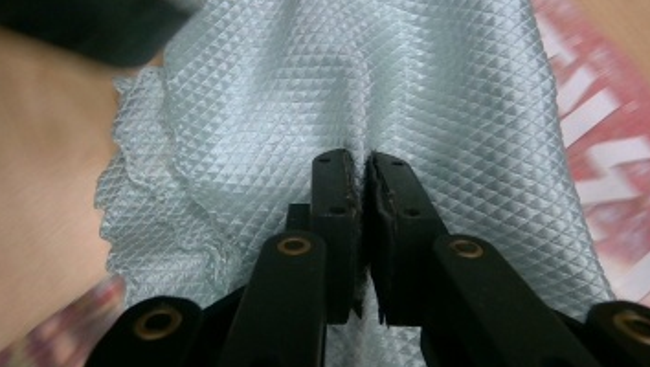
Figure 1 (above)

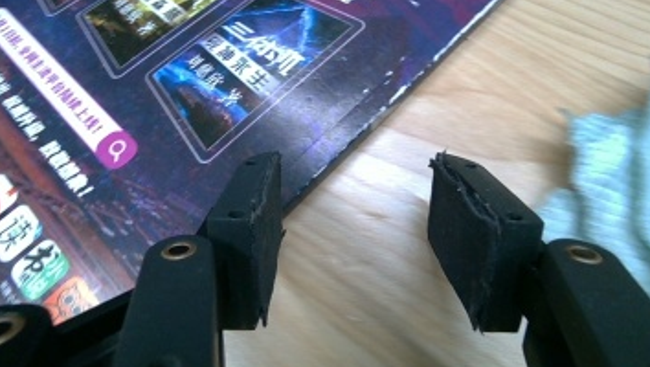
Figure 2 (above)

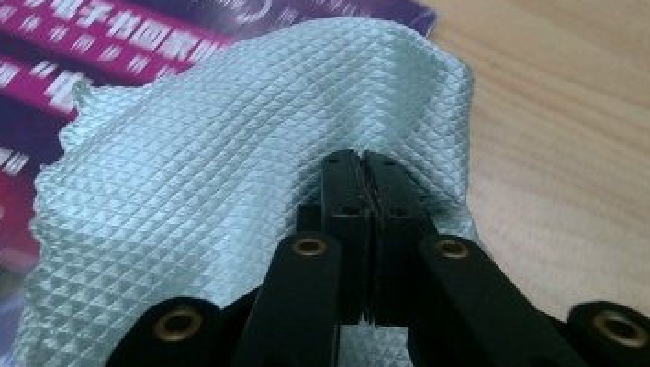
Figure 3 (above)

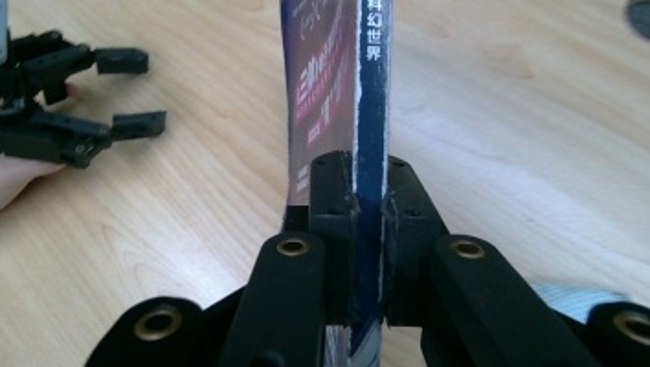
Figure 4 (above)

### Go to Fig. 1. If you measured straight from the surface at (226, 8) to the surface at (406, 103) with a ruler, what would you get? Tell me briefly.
Close to 5.6 cm.

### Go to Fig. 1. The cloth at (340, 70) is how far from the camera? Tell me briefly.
Estimated at 10.0 cm.

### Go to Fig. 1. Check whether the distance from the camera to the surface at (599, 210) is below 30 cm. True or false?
True

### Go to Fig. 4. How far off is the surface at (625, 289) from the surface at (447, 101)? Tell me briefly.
Looks like 15.7 cm.

